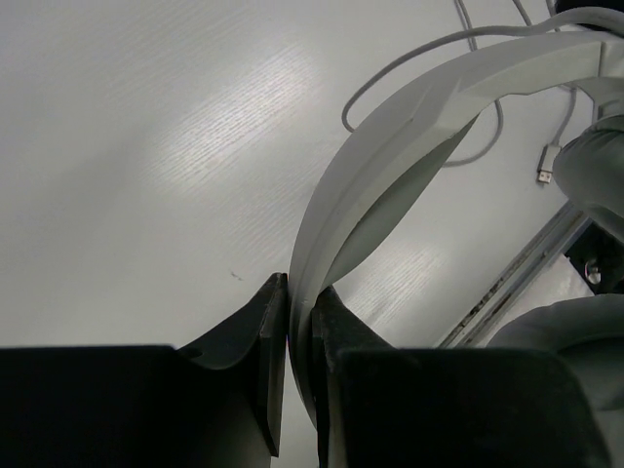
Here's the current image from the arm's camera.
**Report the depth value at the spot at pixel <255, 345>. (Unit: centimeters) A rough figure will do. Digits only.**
8

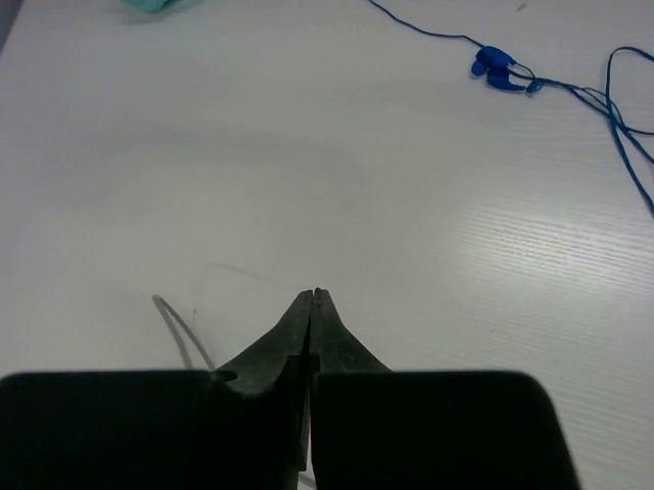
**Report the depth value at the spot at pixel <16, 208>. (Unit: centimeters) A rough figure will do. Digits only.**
46

